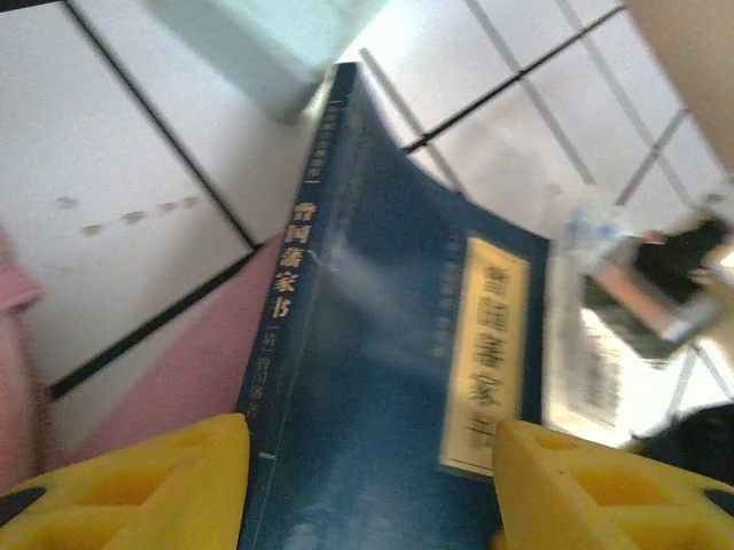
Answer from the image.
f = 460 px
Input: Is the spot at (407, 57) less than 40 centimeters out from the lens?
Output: Yes.
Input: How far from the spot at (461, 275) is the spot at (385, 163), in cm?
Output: Close to 5.4 centimeters.
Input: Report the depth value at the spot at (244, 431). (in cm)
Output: The spot at (244, 431) sits about 9.0 centimeters away.
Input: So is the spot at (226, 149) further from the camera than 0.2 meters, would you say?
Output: No.
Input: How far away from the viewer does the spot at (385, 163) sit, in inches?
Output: About 6.3 inches from the camera.
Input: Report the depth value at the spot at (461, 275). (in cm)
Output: The spot at (461, 275) sits about 17.9 centimeters away.
